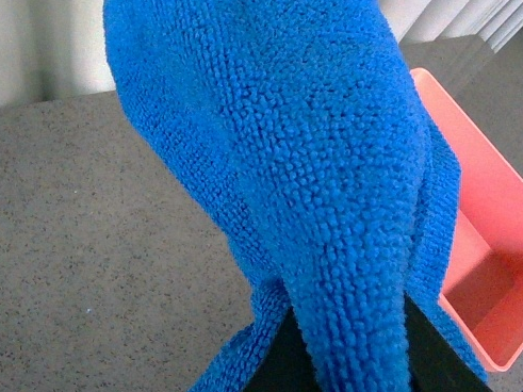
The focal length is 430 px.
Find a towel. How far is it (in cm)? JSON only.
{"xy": [261, 75], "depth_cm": 9.1}
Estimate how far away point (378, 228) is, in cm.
7.1
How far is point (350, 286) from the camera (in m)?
0.068
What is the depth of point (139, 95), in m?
0.124
